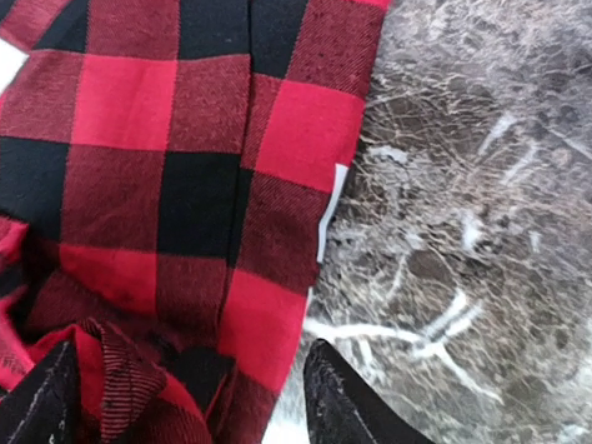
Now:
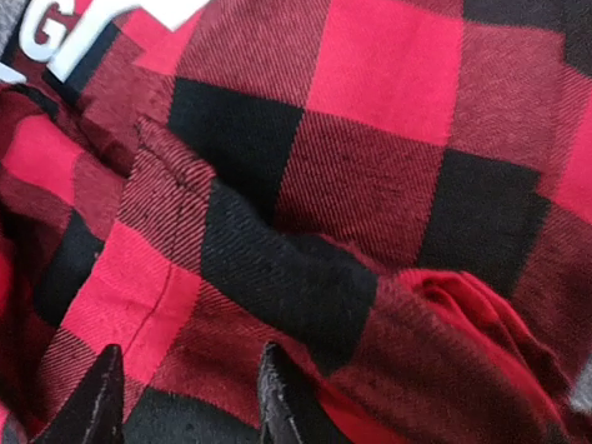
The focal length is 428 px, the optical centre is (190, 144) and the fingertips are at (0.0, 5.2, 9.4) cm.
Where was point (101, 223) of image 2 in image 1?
out of view
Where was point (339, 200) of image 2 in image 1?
[98, 198]
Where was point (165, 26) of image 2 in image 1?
out of view
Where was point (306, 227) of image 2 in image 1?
[81, 219]
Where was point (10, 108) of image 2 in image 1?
out of view
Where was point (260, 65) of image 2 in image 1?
[43, 120]
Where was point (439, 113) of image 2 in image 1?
[160, 128]
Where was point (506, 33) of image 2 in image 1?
[208, 62]
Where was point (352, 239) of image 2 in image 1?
[110, 221]
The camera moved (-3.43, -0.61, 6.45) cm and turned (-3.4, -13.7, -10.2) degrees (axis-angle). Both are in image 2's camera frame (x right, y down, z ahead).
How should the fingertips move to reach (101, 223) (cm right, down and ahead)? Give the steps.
In image 1: out of view, so can't triangulate
Estimated depth ≈ 12.4 cm
Right of the camera = (x - centre x) · depth / focal length = (101 - 190) · 12.4 / 428 = -2.6 cm
Down from the camera = (y - centre y) · depth / focal length = (223 - 144) · 12.4 / 428 = 2.3 cm
From the fingertips = (right, down, depth) - fingertips = (-2.6, 2.3, 12.4) - (0.0, 5.2, 9.4) = (-2.6, -2.9, 3.0) cm
Between the fingers? no
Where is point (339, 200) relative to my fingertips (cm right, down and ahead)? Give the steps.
In image 1: (98, 198)
Lens distortion: small
With the camera's turn undone = (98, 198) rotated by (3.4, 13.7, 10.2) degrees = (196, 164)
Shift in x = 196 - 339 = -143 px
Pixels from centre = 196 - 190 = 6 px
Depth = (focal length · move right - pixels from centre · move ahead) / shift = (428 · (-3.43) - 6 · 6.45) / (-143) = (-1468.04 - 38.7) / (-143) = -1506.74 / (-143) = 10.5 cm
Right of the camera ≈ 3.9 cm
Down from the camera ≈ 1.5 cm
From the fingertips = (right, down, depth) - fingertips = (3.9, 1.5, 10.5) - (0.0, 5.2, 9.4) = (3.9, -3.7, 1.1) cm
Between the fingers? no
